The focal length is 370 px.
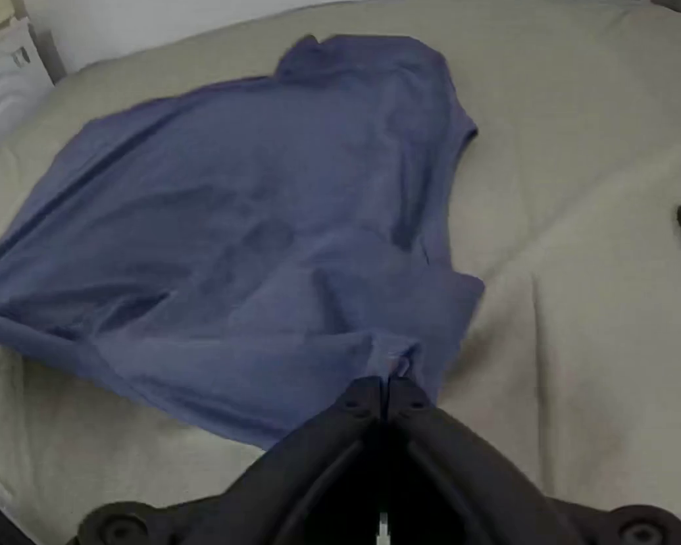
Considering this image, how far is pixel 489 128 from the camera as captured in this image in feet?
1.03

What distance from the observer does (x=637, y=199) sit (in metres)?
0.23

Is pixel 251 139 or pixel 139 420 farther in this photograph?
pixel 251 139

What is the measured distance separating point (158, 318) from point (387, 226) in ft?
0.55

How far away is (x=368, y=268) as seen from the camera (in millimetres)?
222

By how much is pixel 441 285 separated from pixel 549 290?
7.2 centimetres

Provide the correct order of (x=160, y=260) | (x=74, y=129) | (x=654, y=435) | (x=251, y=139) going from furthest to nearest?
(x=74, y=129) > (x=251, y=139) > (x=160, y=260) > (x=654, y=435)

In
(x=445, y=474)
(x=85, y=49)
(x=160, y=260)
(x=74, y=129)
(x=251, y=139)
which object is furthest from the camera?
(x=85, y=49)

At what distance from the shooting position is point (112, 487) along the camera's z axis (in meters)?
0.19

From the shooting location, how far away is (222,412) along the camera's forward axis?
18.3 centimetres

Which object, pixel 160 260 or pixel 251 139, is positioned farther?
pixel 251 139

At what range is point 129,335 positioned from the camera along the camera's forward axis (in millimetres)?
226

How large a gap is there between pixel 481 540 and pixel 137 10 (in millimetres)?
1537

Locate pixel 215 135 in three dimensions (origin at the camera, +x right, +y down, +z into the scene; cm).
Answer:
(-15.0, -15.5, 40.5)

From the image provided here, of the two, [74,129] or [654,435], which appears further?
[74,129]

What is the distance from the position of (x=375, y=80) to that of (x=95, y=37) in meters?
1.42

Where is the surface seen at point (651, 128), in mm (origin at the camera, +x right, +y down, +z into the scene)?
(304, -133, 260)

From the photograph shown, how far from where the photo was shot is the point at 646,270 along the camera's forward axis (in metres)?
0.20

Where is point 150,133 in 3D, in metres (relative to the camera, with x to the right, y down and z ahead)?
(-0.269, -0.181, 0.456)

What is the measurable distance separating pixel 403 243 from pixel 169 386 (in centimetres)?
16.8

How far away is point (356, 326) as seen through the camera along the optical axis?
0.20 metres

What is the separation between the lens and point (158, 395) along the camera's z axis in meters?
0.20

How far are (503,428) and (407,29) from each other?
632 mm
